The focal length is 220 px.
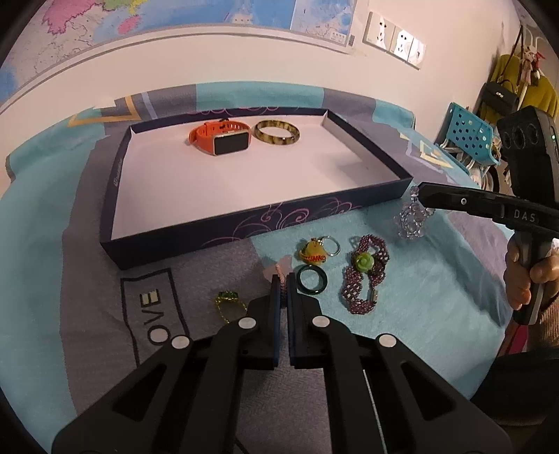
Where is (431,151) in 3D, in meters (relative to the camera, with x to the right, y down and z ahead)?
(0.362, -0.179, 0.401)

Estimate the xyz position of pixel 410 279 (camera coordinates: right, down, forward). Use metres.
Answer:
(0.113, 0.047, 0.158)

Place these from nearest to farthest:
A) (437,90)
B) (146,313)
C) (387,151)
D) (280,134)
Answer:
(146,313) < (280,134) < (387,151) < (437,90)

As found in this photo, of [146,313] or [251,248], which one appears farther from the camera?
[251,248]

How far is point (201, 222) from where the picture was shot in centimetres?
12.4

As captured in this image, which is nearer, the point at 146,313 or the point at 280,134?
the point at 146,313

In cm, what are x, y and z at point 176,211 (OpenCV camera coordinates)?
(-8.6, -1.1, 16.1)

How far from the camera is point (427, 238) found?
197 mm

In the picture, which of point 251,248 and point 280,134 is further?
point 280,134

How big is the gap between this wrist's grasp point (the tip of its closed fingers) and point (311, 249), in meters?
0.037

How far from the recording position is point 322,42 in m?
0.304

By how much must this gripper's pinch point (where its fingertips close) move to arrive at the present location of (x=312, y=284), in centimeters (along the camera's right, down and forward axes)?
(2.2, 0.6, 1.3)

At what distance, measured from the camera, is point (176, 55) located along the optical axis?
0.233 m

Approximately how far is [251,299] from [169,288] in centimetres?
5.5

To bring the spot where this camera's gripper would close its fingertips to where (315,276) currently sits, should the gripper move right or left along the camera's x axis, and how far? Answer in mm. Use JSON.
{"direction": "right", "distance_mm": 25}

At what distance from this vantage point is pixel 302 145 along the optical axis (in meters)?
0.266

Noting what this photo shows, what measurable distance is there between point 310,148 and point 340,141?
0.069m

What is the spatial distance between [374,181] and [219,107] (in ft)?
0.907

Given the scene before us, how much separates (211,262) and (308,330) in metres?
0.089

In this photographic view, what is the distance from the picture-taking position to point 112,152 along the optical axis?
0.662 feet

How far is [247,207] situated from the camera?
177mm

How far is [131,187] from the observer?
0.169 m

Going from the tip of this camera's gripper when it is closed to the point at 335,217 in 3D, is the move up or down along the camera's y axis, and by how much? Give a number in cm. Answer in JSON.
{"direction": "up", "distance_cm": 4.2}

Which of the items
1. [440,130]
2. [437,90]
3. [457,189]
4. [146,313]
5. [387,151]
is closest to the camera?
[146,313]

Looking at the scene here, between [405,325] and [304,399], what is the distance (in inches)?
3.61

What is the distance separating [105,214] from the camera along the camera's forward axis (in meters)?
0.113

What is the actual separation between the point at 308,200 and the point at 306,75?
349mm
